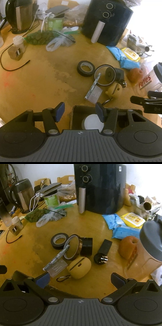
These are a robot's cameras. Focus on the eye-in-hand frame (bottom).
the speckled stick located at (57, 258) camera distance (meters) ... 0.297
the yellow case located at (79, 267) physical width (meters) ... 0.071
the black spool located at (86, 246) ↔ the speckled stick located at (57, 258) distance (meters) ... 0.103
